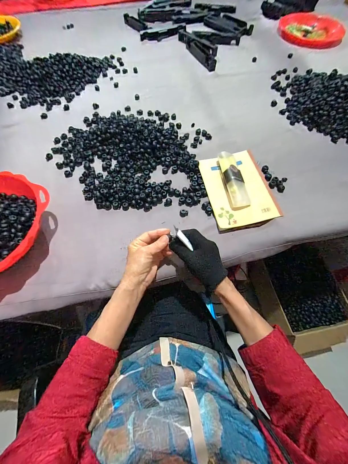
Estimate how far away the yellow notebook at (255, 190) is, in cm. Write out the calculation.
Endpoints: (233, 154), (255, 225)
Actual span ≈ 18.1 cm
Apparent span = √((255 - 233)² + (225 - 154)²) = 74 px
Focal length ≈ 200 px
Depth = focal length × actual span / apparent span = 200 × 18.1 / 74 = 48.9 cm
